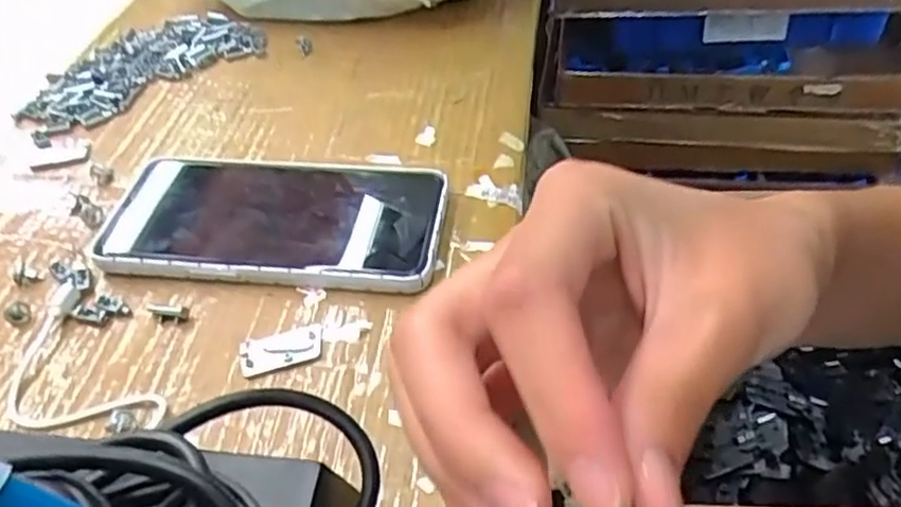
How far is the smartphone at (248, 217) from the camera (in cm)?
36.3
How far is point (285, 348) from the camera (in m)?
0.307
